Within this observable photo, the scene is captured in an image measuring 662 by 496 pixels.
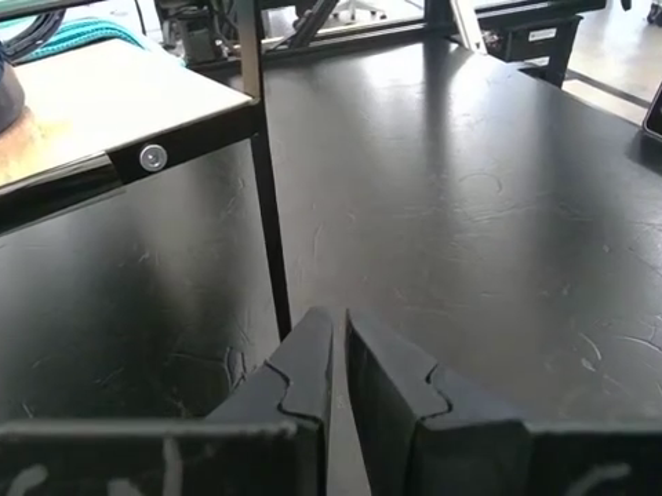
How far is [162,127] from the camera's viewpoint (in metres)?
0.12

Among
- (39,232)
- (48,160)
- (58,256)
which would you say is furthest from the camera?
(39,232)

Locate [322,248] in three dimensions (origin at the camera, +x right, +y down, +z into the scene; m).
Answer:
(-0.007, 0.001, 0.304)

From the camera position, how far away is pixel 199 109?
129 millimetres

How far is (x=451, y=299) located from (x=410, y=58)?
1.500 feet

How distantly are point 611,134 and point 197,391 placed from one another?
391 mm

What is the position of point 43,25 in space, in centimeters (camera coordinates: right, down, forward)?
(-13.8, -10.7, 20.4)

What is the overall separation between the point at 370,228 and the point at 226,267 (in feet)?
0.34

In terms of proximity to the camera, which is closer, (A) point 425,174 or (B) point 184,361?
(B) point 184,361

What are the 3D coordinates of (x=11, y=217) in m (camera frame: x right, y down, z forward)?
(-0.079, -0.008, 0.105)

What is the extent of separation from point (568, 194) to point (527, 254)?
7.9 centimetres

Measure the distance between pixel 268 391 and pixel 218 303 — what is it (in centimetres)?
21.3

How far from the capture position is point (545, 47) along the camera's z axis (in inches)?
29.93

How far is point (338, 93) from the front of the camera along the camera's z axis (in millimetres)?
534

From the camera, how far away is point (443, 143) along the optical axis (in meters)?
0.41

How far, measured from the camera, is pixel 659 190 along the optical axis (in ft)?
1.07

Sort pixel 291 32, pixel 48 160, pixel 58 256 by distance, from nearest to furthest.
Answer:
1. pixel 48 160
2. pixel 58 256
3. pixel 291 32

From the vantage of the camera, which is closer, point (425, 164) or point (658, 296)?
point (658, 296)

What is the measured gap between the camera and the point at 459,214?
0.32 meters

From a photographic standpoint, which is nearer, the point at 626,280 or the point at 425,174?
the point at 626,280

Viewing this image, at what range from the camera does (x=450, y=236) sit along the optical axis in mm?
305

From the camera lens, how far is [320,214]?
1.106ft

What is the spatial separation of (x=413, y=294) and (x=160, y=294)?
15.8cm
